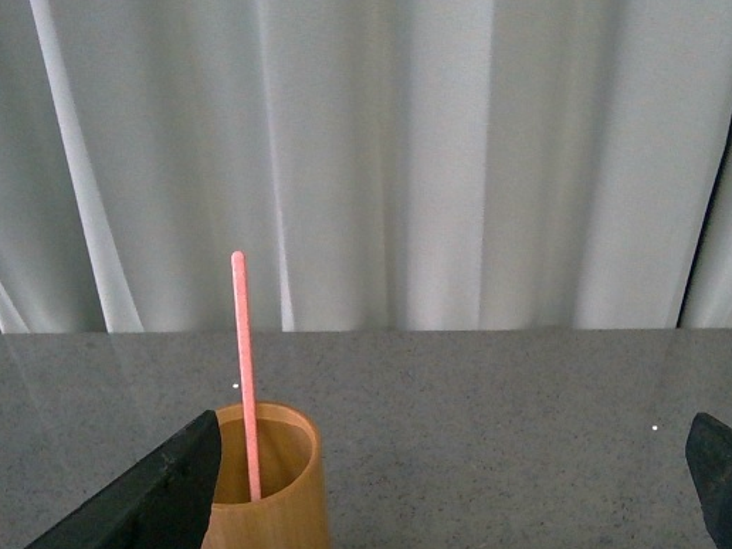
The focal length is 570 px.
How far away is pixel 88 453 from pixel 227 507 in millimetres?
284

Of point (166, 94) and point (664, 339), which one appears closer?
point (166, 94)

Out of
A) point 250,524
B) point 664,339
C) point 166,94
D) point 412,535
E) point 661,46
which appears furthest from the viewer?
point 664,339

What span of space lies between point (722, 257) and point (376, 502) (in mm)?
454

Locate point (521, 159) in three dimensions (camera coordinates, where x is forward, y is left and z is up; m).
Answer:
(0.544, -0.150, 0.111)

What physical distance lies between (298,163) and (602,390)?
0.36m

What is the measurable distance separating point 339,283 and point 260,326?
12.2 centimetres

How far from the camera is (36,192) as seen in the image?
23.45 inches

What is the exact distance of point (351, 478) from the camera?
0.45 m

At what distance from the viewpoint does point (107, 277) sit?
616mm

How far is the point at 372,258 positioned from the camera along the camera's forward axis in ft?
2.04

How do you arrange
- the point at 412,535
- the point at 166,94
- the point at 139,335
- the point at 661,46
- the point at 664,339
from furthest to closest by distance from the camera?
the point at 139,335
the point at 664,339
the point at 166,94
the point at 661,46
the point at 412,535

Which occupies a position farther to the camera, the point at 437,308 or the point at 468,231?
the point at 437,308

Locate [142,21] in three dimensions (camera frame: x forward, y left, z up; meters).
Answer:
(0.508, 0.193, 0.219)

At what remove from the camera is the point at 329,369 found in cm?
57.9

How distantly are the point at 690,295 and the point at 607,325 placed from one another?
3.91 inches

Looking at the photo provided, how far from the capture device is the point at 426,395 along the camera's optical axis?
0.54m

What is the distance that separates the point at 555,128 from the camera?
21.36 inches

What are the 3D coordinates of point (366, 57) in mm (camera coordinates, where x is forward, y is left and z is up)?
(519, -1, 196)

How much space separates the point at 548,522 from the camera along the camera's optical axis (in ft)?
1.31

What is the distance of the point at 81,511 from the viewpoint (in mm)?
74

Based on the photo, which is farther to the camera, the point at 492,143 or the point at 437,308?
the point at 437,308

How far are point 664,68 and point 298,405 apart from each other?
17.88 inches
